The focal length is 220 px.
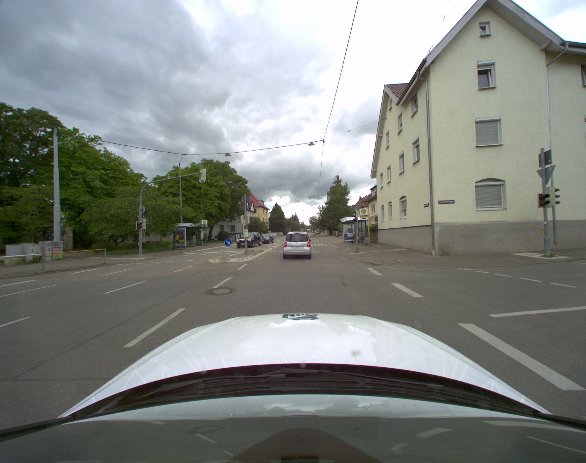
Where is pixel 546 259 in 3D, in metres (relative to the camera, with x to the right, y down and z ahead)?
(10.14, 1.19, 8.91)

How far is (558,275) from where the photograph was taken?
6.47m

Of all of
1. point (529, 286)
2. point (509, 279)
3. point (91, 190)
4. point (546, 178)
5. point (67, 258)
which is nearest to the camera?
point (529, 286)

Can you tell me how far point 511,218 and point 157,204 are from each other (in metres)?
25.1

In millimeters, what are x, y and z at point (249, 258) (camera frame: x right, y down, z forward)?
(-2684, 1555, 12305)

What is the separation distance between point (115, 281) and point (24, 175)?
31.4 metres

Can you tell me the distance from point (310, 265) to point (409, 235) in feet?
26.9

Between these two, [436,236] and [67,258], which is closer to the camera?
[436,236]

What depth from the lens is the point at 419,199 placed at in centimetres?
1301

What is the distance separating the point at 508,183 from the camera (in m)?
10.9

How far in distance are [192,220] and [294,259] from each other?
1105 inches

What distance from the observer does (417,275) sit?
7.61 meters

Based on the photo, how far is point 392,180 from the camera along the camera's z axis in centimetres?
1765

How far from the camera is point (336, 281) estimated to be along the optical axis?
685 cm

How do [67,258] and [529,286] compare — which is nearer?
[529,286]

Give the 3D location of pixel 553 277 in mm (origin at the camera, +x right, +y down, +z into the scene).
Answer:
(7400, 1347, 6336)

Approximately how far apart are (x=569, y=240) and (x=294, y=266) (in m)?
13.6

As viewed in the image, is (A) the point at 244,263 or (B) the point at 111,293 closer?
(B) the point at 111,293

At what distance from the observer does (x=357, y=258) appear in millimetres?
12671

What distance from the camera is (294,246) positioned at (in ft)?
39.3

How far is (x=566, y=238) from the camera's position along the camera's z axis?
10.8 metres

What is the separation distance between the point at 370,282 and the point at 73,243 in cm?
3692

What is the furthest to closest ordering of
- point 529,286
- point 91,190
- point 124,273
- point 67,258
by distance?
1. point 91,190
2. point 67,258
3. point 124,273
4. point 529,286
